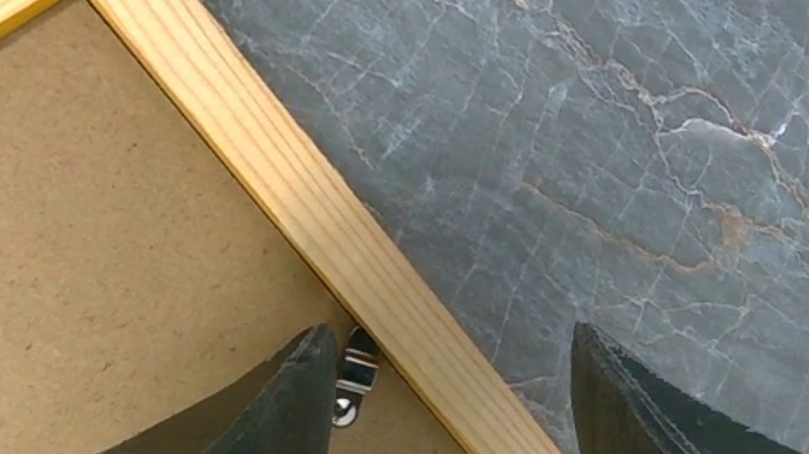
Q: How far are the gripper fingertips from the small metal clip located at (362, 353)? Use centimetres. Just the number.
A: 2.3
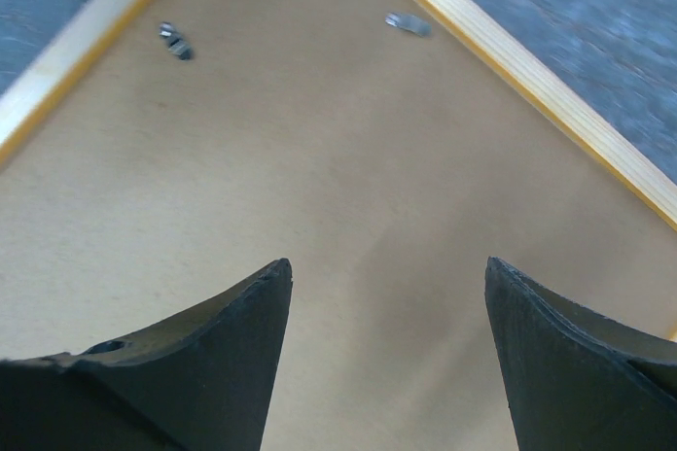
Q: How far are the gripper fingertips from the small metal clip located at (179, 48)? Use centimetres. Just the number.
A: 15.5
